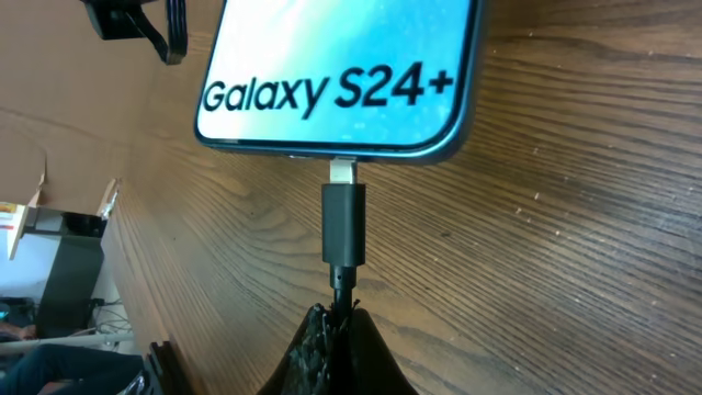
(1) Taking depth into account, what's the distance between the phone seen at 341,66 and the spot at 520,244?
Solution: 13.0 cm
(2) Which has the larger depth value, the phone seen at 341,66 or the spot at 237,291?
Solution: the spot at 237,291
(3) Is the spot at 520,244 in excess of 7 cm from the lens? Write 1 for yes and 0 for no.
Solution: 1
